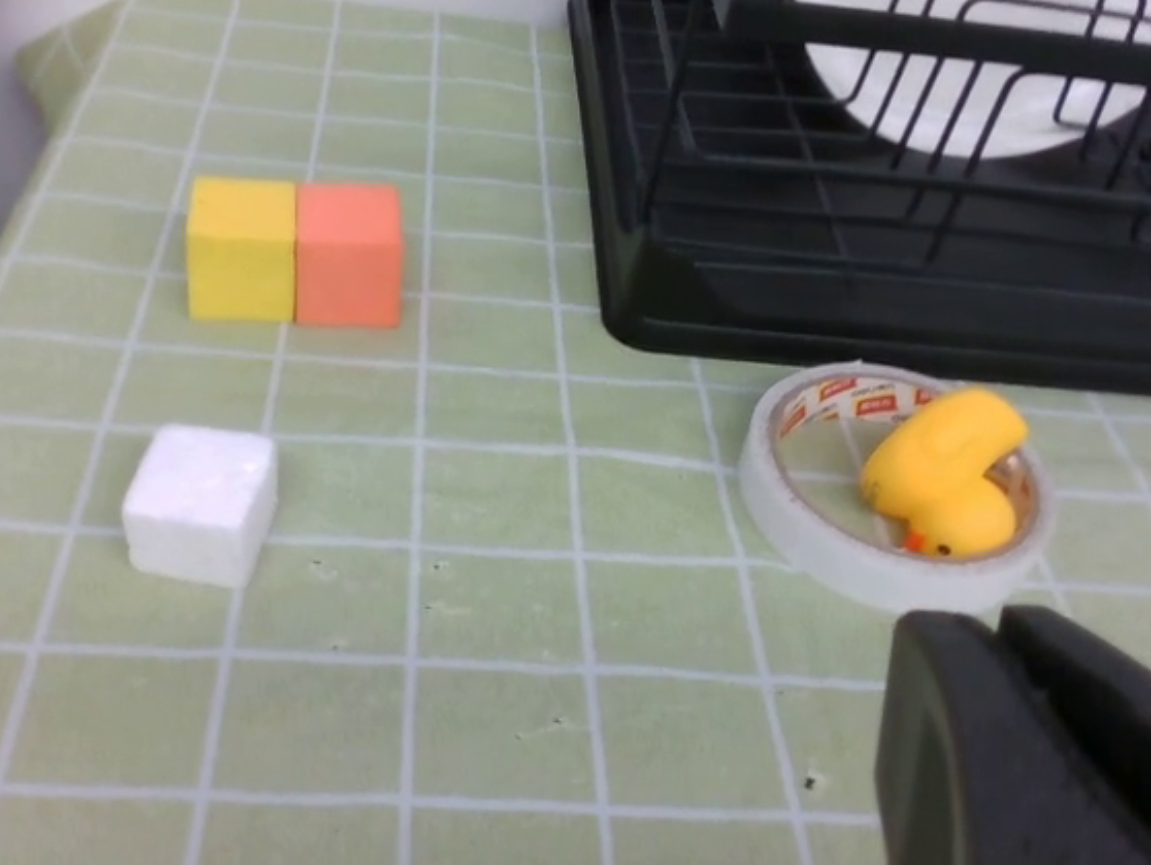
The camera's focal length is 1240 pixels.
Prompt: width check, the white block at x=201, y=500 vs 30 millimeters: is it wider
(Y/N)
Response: Y

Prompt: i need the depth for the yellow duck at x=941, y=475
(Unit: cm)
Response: 38 centimeters

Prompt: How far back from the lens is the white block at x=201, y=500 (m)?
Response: 0.35 meters

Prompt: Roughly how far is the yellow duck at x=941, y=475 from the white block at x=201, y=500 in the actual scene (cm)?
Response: 22 centimeters

